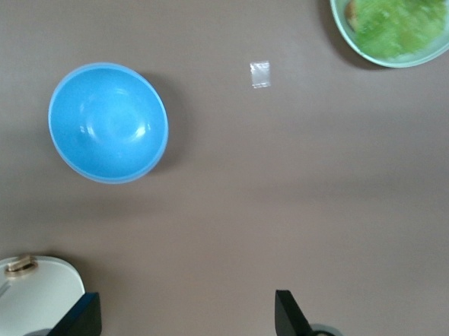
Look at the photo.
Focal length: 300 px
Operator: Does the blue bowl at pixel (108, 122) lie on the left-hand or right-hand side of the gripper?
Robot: Left
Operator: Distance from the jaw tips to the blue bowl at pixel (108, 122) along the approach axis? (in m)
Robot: 0.226 metres
